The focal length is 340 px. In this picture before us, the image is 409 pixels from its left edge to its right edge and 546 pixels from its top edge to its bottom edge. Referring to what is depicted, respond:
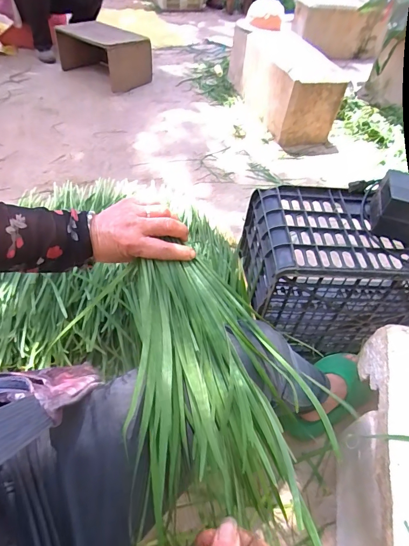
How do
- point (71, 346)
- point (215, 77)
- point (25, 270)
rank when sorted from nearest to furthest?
1. point (25, 270)
2. point (71, 346)
3. point (215, 77)

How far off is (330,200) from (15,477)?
2.375 feet

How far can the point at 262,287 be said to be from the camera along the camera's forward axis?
702 mm

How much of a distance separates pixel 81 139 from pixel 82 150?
8.0cm

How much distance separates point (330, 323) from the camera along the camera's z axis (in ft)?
2.404

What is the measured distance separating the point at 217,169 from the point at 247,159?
15.9cm

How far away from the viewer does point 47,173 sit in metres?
1.258

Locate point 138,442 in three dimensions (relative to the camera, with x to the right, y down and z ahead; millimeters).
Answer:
(-66, 168, 335)

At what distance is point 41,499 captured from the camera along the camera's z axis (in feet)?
1.058

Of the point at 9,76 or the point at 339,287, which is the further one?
the point at 9,76

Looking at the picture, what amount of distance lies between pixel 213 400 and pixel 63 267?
237 mm

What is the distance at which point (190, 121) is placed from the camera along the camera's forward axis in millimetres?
1612

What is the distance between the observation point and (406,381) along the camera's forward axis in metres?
0.556

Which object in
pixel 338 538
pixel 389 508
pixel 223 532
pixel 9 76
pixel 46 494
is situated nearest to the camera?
pixel 223 532

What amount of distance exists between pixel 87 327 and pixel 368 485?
1.949 ft

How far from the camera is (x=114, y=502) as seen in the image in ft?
1.039

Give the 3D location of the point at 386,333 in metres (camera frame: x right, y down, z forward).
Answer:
(0.329, 0.109, 0.615)

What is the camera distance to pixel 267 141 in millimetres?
1548

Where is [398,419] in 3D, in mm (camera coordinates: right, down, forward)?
(296, 223, 518)

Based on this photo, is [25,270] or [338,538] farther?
[338,538]

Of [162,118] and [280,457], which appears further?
[162,118]

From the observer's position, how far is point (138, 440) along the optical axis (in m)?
0.336

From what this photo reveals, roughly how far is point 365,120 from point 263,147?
0.553 m
